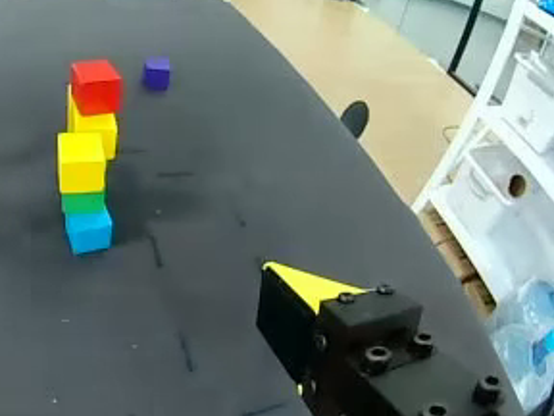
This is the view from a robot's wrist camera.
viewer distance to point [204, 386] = 0.259 m.
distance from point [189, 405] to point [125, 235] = 0.149 m.
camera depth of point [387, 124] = 2.296 m.
